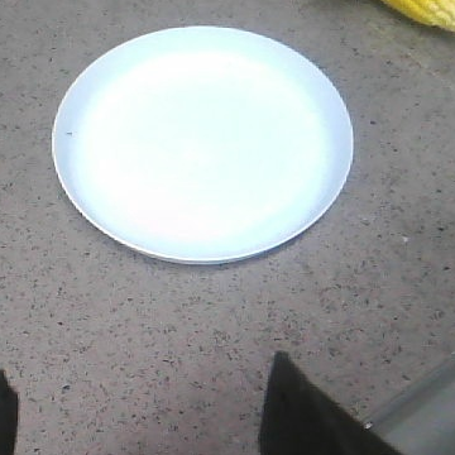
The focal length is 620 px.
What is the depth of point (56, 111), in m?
0.421
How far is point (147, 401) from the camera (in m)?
0.323
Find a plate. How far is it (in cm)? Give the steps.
Position in the image: (204, 142)
Edges: (51, 145), (353, 145)
Size in the image = 353 − 51 = 302 px
Actual size ≈ 18.3 cm
Depth = focal length × actual size ÷ size in the image = 620 × 18.3 ÷ 302 = 37.6 cm
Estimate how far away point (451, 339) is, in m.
0.332
